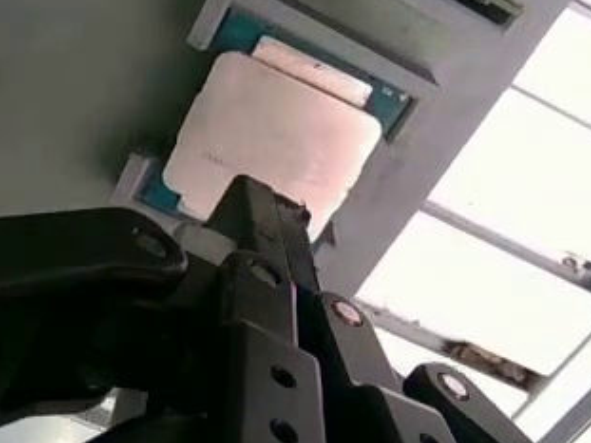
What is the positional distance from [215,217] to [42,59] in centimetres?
6.4

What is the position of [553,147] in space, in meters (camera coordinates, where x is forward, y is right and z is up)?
(0.208, 0.067, 0.019)

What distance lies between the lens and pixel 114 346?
10.7 cm

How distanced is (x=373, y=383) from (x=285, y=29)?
0.09 meters

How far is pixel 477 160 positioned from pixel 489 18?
55mm

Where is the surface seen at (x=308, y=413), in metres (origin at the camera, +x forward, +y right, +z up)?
(0.091, 0.002, -0.023)

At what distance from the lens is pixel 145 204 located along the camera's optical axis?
0.624ft

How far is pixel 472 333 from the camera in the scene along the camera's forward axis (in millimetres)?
236

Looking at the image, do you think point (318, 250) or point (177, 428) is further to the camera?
point (318, 250)

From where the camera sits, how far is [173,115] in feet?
0.63

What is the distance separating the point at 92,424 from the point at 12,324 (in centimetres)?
17.0

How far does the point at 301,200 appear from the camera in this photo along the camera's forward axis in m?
0.19

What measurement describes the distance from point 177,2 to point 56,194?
2.44 inches

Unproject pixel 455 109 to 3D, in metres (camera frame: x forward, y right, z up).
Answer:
(0.193, 0.039, 0.027)

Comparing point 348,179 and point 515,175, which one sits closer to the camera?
point 348,179

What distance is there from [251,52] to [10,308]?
3.85 inches

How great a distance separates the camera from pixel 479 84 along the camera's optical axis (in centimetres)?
19.0

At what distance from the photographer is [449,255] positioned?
0.22 metres

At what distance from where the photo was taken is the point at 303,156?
7.15 inches

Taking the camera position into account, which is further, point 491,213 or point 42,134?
point 491,213

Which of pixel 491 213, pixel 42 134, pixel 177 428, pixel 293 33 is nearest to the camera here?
pixel 177 428

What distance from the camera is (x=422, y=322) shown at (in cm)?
23.3

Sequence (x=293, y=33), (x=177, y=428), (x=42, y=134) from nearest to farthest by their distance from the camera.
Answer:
1. (x=177, y=428)
2. (x=293, y=33)
3. (x=42, y=134)
